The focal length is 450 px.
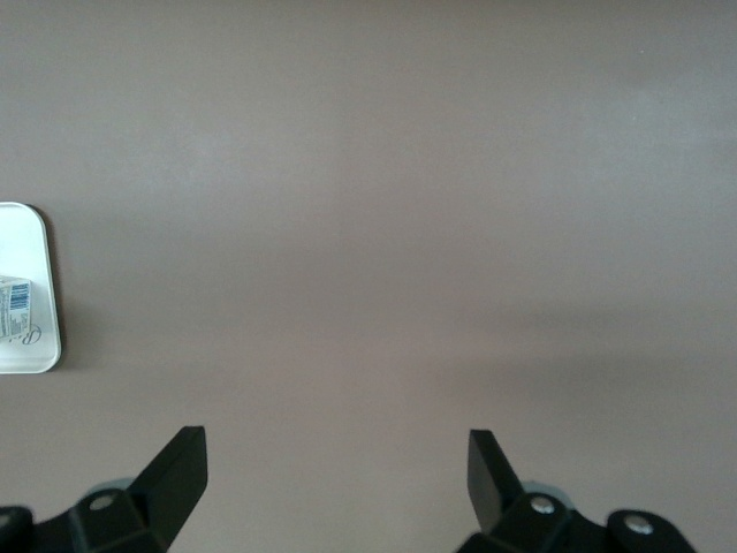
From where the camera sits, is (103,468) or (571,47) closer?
(571,47)

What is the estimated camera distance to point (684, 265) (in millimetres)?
547

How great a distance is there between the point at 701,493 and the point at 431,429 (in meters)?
0.37

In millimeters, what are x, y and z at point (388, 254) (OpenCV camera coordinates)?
(21, -30, 554)

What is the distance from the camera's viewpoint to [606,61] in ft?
1.69

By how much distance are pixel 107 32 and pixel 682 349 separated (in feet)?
2.65

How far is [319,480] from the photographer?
0.60m

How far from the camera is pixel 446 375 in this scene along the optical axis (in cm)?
57.4

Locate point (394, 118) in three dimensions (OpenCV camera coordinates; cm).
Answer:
(2.7, -19.1, 53.1)

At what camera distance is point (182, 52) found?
527mm

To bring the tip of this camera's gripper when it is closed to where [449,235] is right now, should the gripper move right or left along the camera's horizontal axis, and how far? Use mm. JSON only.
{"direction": "right", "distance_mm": 107}

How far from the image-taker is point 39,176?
1.809 feet

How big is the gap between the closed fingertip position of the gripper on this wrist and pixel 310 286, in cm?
40.7

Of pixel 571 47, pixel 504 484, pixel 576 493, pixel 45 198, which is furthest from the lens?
pixel 576 493

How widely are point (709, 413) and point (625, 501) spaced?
0.16 meters

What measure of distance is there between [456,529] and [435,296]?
1.064 feet

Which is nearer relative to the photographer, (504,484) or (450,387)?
(504,484)

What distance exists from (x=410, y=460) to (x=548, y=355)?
227 mm

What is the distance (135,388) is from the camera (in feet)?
1.93

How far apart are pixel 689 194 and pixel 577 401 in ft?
0.95

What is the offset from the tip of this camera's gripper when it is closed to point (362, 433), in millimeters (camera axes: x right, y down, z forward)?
(-1, 146, 424)

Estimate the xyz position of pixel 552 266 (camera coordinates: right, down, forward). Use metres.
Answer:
(0.224, -0.014, 0.551)

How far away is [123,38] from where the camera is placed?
1.725 feet

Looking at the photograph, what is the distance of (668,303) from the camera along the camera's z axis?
55.4cm

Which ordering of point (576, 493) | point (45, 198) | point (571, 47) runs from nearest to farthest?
point (571, 47), point (45, 198), point (576, 493)

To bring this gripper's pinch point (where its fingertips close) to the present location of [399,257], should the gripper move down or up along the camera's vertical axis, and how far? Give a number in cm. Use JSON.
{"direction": "up", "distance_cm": 8.6}

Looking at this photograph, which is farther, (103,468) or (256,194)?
(103,468)
